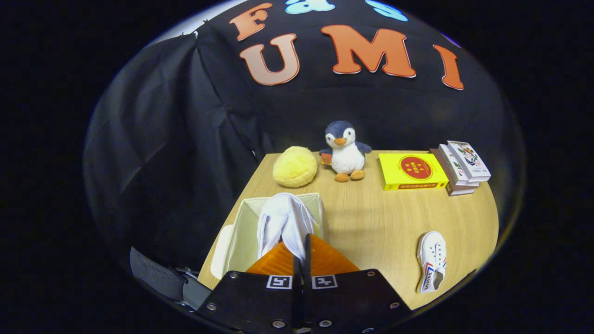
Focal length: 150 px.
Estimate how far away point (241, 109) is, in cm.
82.5
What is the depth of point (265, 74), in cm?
59.6
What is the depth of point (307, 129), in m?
0.804
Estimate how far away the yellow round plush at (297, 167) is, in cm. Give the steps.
True span ≈ 15.1 cm
Endpoints: (277, 158), (314, 176)
Span in the image = √((314 − 277)² + (176 − 158)²) = 41 px
Distance = focal length × true span ÷ span in the image = 150 × 15.1 ÷ 41 = 55.2 cm
